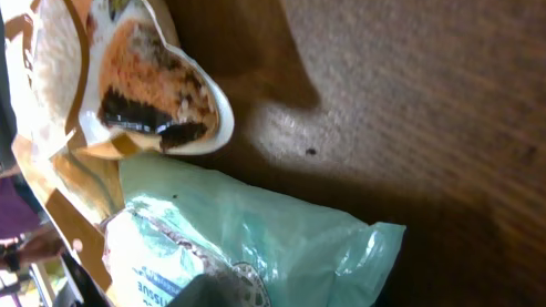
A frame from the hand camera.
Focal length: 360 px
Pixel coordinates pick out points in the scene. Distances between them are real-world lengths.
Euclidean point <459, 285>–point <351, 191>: 3 centimeters
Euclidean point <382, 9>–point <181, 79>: 5 centimeters
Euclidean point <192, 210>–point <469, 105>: 7 centimeters
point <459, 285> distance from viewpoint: 7 centimeters
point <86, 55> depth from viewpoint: 11 centimeters
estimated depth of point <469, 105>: 6 centimeters
